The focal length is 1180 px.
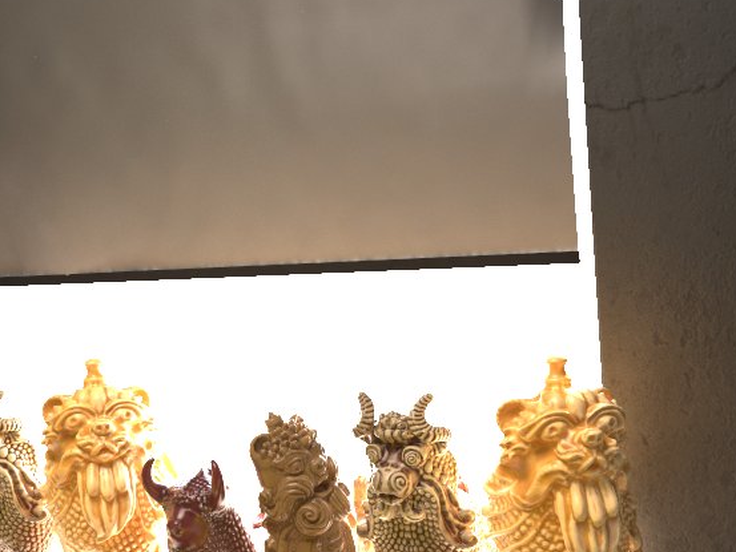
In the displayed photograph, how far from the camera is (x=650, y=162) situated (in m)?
2.56

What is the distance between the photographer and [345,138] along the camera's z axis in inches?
120

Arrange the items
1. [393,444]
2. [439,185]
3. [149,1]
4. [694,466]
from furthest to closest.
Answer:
[149,1] → [439,185] → [694,466] → [393,444]

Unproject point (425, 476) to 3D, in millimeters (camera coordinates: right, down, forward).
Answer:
(114, 403, 2381)

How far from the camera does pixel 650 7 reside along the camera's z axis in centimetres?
252

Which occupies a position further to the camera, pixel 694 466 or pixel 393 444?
pixel 694 466

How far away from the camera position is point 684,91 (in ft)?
8.26

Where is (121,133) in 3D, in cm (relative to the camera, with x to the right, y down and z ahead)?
(-69, -40, 327)

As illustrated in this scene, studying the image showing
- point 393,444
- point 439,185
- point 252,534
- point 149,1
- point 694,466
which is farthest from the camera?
point 149,1

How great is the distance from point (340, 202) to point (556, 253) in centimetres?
58

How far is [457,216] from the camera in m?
2.96

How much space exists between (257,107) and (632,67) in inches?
40.5

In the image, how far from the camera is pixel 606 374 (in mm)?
2643

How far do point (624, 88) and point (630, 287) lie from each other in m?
0.43

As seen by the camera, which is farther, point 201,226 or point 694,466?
point 201,226

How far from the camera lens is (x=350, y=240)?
3068 millimetres

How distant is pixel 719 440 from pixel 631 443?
18 centimetres

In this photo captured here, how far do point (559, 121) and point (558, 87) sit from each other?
0.08 meters

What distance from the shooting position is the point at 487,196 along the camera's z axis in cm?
292

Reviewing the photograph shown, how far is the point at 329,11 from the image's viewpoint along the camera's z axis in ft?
9.93

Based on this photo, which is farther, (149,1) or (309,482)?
(149,1)

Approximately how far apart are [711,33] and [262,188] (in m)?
1.22

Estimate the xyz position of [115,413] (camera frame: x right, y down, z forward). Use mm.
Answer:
(-567, 308, 2617)
